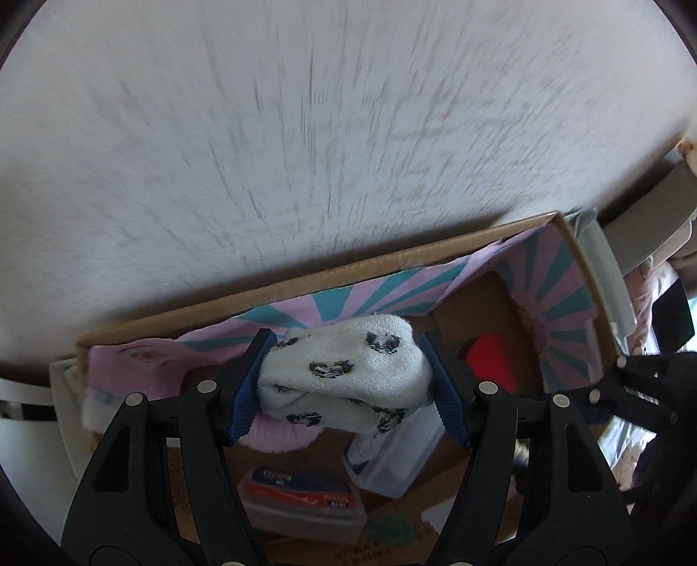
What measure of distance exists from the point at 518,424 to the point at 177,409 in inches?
3.98

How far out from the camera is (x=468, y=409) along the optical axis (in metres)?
0.064

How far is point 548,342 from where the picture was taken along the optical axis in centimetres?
18.6

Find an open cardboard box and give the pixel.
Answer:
(308, 284)

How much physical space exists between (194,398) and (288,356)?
0.036m

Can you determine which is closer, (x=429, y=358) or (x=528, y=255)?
(x=429, y=358)

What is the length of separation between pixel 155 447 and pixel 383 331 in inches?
3.39

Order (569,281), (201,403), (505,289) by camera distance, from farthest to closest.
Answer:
(505,289)
(569,281)
(201,403)

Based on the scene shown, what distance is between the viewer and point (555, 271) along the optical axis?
0.549ft

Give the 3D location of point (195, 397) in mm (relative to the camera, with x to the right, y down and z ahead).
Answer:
(-44, 34, 63)

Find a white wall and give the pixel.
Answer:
(304, 130)

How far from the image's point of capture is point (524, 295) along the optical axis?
20.3 cm

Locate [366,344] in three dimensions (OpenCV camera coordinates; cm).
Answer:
(0.6, 2.2, 9.1)

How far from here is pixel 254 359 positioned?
0.087 meters

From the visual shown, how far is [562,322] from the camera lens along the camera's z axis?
16.9cm

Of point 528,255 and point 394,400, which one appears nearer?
point 394,400

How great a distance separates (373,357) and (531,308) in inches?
7.58

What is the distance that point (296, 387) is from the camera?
80 millimetres

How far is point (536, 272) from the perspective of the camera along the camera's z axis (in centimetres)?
18.6
